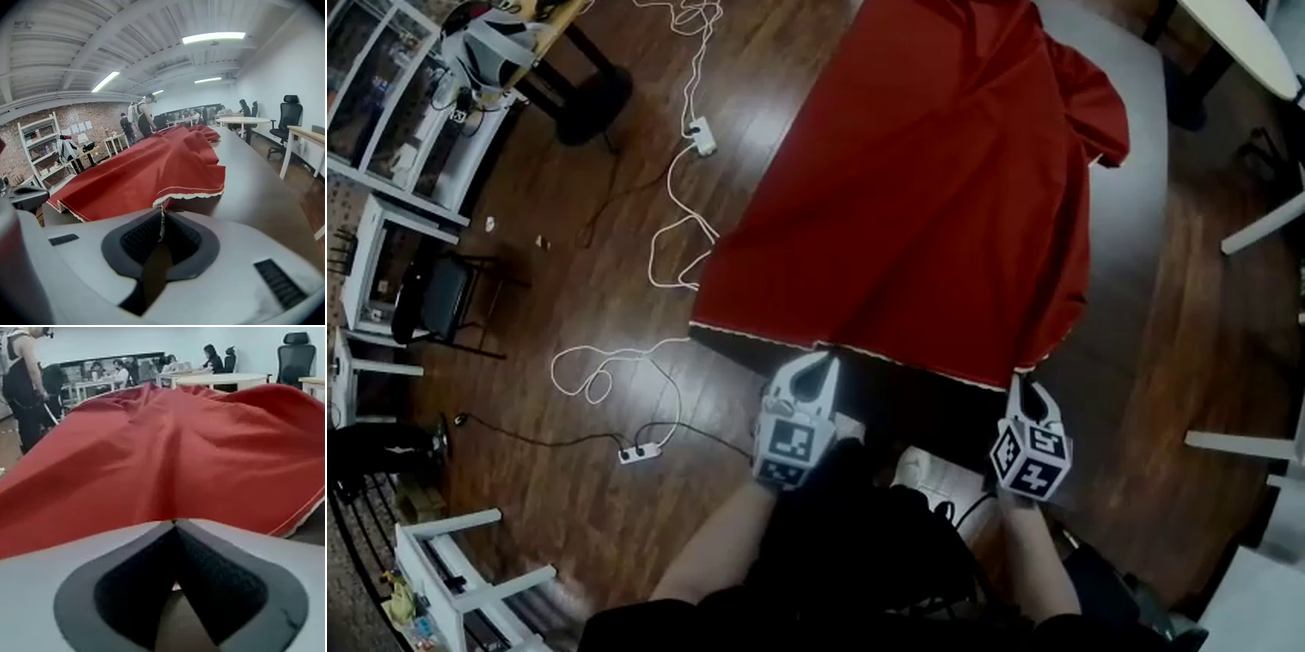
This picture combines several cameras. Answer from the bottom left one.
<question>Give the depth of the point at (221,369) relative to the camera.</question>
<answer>Judging by eye, the point at (221,369) is 3.25 m from the camera.</answer>
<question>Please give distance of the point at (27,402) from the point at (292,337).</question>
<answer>The segment joining the point at (27,402) and the point at (292,337) has a length of 3.21 m.</answer>
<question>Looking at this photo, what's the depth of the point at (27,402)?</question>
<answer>The image puts the point at (27,402) at a depth of 1.77 m.</answer>
